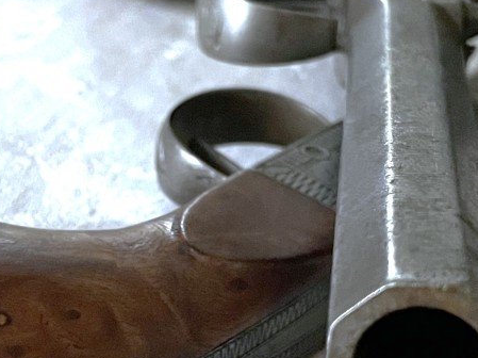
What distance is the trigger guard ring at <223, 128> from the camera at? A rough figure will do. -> 12 inches
